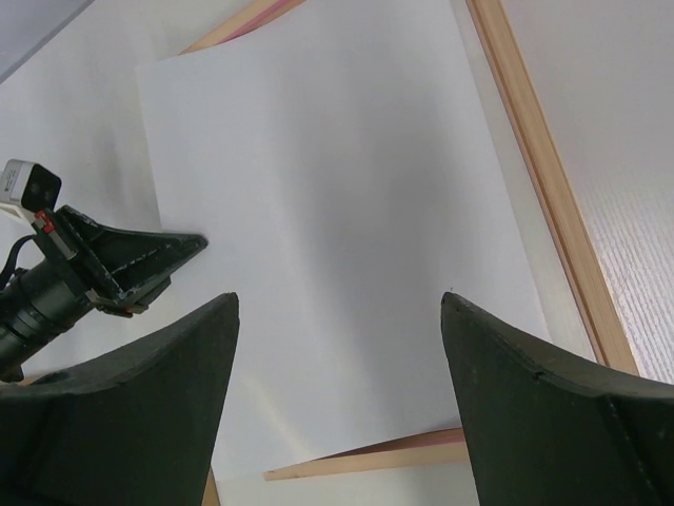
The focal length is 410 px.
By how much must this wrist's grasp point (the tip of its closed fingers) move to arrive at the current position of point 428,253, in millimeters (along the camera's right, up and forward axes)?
(73, 19, 196)

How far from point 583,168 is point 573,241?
5.4 cm

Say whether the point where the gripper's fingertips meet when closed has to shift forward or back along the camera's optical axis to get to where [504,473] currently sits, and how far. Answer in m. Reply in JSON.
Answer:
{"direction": "back", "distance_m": 0.058}

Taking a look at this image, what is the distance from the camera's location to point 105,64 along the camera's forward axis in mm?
503

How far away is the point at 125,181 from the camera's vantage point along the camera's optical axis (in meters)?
0.49

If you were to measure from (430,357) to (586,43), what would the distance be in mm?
265

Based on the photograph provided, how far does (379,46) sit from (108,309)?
32.5 cm

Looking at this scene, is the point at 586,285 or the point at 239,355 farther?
the point at 239,355

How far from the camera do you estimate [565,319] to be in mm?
304

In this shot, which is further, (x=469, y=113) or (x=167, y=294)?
(x=167, y=294)

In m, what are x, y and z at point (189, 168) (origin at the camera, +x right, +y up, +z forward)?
(-0.163, 0.093, 0.437)

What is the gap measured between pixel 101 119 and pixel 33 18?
12.7cm

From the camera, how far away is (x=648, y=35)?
278mm

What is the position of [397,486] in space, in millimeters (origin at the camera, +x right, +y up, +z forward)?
(50, -205, 363)

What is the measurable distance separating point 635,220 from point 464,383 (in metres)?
0.24

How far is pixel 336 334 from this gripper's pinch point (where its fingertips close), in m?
0.24

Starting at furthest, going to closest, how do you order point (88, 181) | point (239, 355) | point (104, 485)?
point (88, 181) > point (239, 355) > point (104, 485)

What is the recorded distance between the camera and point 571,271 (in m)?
0.30

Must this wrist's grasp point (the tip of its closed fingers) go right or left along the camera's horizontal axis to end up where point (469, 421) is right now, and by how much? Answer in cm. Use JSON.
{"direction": "right", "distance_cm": 3.8}

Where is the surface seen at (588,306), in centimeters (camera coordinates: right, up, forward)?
(17.9, -3.6, 29.6)

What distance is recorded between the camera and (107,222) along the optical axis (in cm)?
50.5

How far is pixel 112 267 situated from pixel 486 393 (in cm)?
34.9

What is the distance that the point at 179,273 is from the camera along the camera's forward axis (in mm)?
456

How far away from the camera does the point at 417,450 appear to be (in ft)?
1.16

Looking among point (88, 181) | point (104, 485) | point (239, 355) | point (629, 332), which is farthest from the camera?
point (88, 181)

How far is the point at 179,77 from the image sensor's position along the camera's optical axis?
0.44 metres

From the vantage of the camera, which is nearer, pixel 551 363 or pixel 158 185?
pixel 551 363
